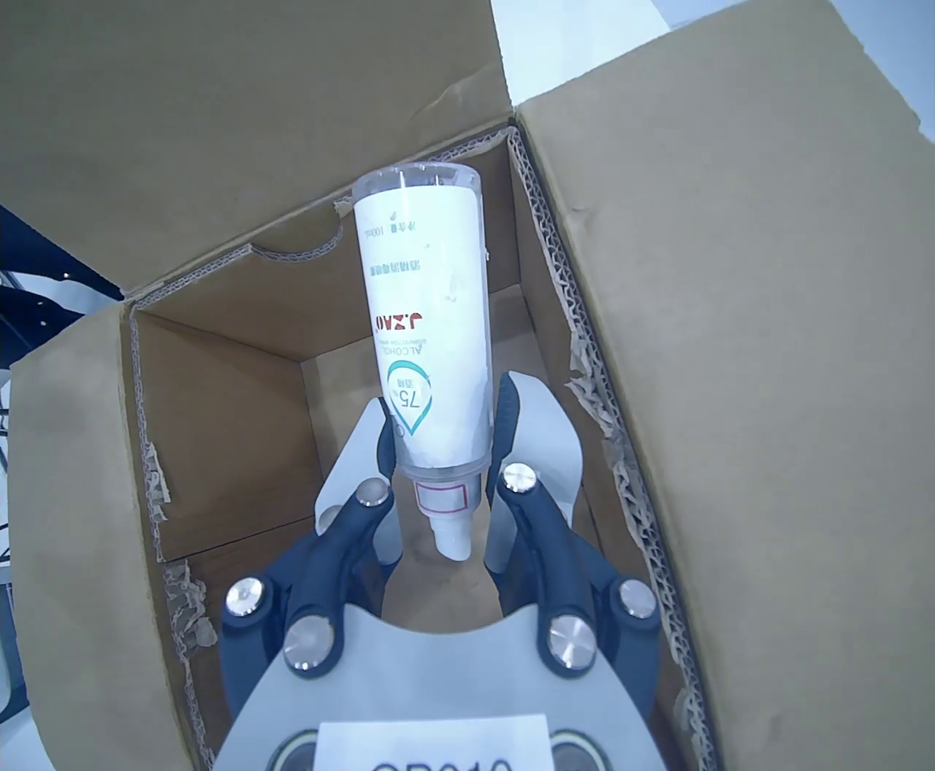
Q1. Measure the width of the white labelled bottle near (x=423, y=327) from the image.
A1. Approx. 3.3 cm

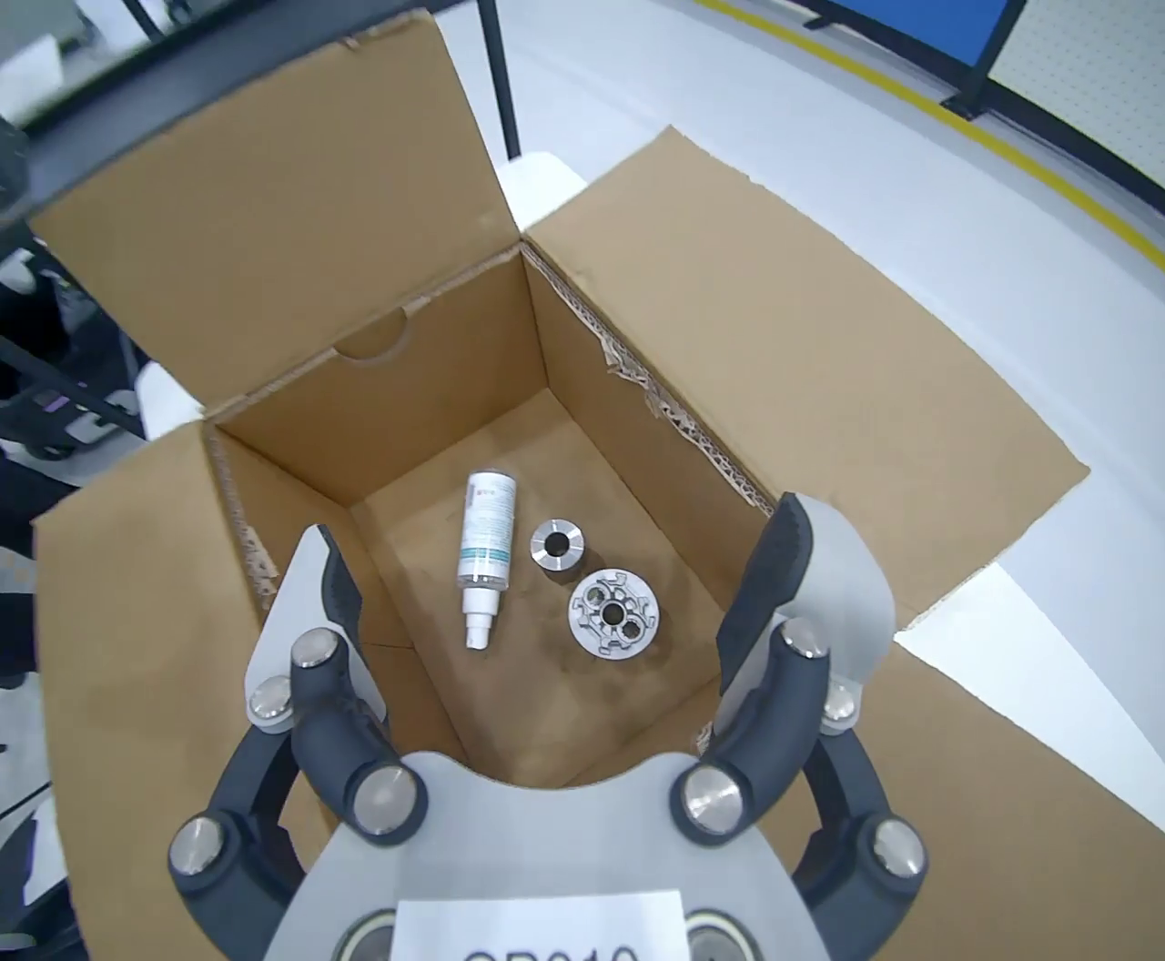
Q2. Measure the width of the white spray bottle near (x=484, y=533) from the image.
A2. Approx. 3.7 cm

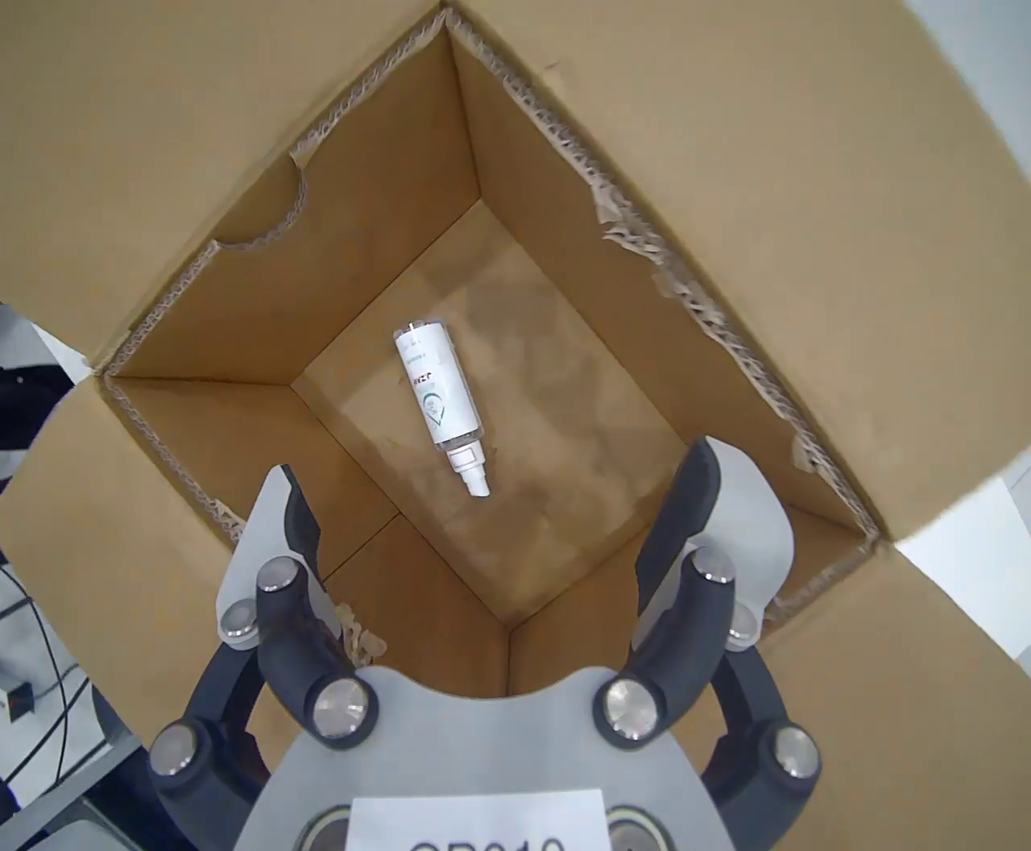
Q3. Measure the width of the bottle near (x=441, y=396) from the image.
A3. Approx. 3.7 cm

